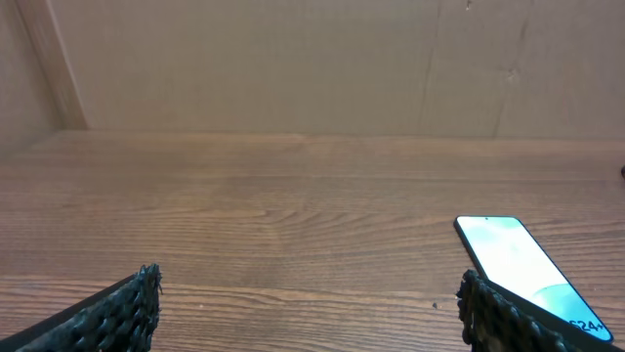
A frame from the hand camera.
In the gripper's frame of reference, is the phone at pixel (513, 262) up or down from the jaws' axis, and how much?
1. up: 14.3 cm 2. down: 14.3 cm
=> 2
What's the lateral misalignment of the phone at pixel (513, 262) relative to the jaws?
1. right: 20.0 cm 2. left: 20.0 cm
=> 1
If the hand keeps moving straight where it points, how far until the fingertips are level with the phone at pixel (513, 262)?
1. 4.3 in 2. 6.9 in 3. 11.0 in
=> 2
